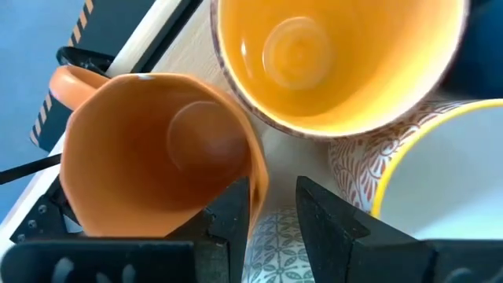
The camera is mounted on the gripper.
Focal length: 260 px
(1) Is the white mug at pixel (448, 181) to the gripper's left or to its right? Return JSON.
Solution: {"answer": "right"}
(2) The white mug at pixel (448, 181): how far in front of the fingers, along the direction the hand points (centimetres)? Round it. Return JSON.
Solution: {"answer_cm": 4}
